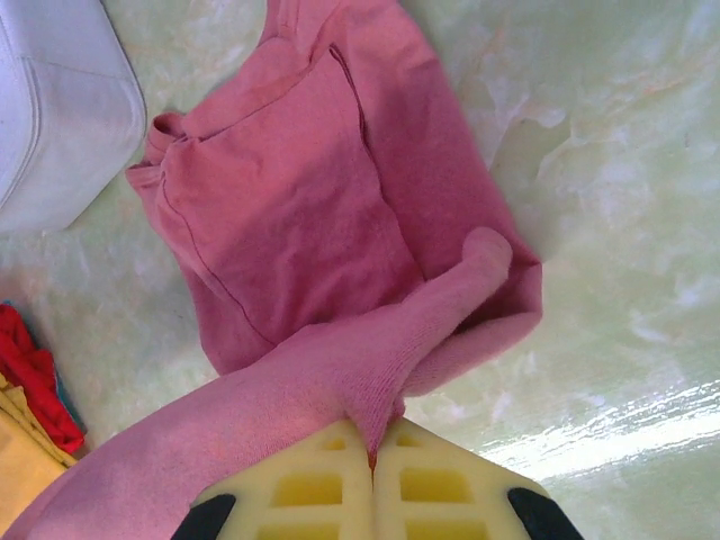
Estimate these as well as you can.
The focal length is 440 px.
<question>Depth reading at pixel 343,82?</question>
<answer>Along the camera's viewing axis, pixel 343,82 is 0.266 m out.</answer>
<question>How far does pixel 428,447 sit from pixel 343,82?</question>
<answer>As the crow flies, pixel 343,82 to pixel 428,447 is 0.240 m.</answer>
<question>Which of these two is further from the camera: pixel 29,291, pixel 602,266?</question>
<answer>Of pixel 29,291 and pixel 602,266, the more distant from the viewpoint is pixel 29,291.</answer>
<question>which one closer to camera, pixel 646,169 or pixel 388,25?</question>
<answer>Checking pixel 646,169 against pixel 388,25, the one with less depth is pixel 646,169.</answer>
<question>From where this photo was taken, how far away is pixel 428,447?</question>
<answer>The depth of pixel 428,447 is 0.077 m.</answer>
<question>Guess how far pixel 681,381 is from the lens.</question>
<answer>Pixel 681,381 appears at a camera distance of 0.214 m.</answer>
